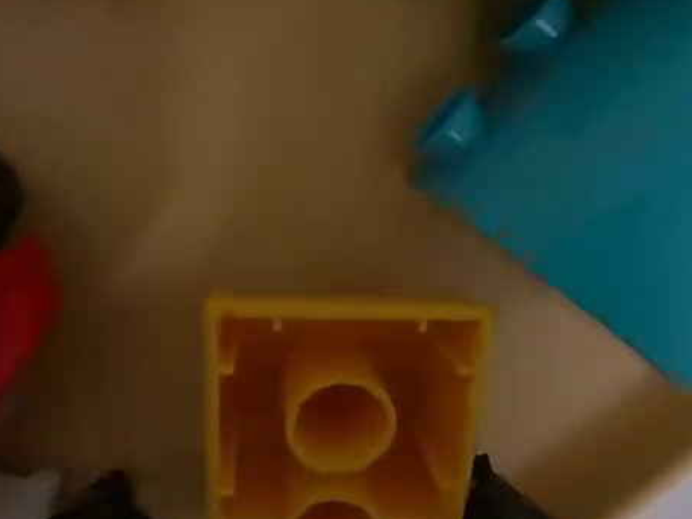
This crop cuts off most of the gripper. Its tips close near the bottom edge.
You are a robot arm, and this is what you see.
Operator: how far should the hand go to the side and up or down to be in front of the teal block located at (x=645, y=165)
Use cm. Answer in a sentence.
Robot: Correction is 3.4 cm right and 5.8 cm up.
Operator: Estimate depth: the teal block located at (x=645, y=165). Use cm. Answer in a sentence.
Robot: I'd say 5.8 cm.
